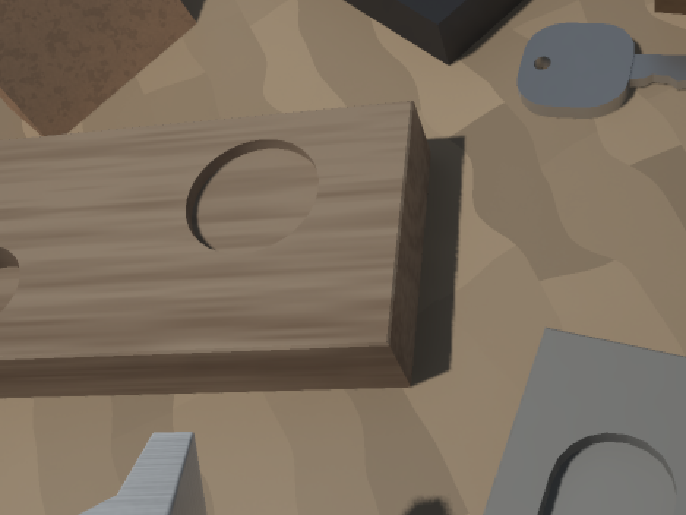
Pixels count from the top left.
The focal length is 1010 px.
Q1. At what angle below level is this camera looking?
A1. 53°

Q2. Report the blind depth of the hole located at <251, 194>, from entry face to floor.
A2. 0.3 cm

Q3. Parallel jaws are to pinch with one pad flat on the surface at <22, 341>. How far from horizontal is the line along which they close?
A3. 90°

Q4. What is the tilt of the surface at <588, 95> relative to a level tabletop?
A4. 0°

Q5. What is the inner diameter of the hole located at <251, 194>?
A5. 2.9 cm

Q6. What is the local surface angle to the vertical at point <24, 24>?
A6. 23°

